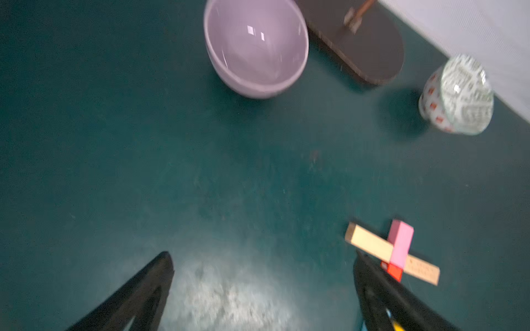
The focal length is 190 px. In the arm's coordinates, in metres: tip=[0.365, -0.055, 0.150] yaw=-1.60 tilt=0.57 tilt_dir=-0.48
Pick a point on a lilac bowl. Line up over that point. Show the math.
Lilac bowl: pixel (254, 42)
Where the gripper would land: (232, 209)
Gap right in the picture ~ 0.027 m
Gap up in the picture ~ 0.202 m
Picture right, in the arm's axes = (cos(yaw), sin(yaw)) = (cos(-1.60), sin(-1.60)) = (-0.029, -1.000)
Picture up, in the arm's axes = (-sin(yaw), cos(yaw)) = (1.000, -0.029)
Move = gap right * picture right + gap up * picture up = 0.027 * (-0.029, -1.000) + 0.202 * (1.000, -0.029) = (0.201, -0.033) m
New position = tip + move = (0.365, -0.055) + (0.201, -0.033) = (0.566, -0.088) m
Length of the move = sqrt(0.201**2 + (-0.033)**2) = 0.204 m
Lined up before the move (within 0.02 m)? 0.204 >= 0.02, so no
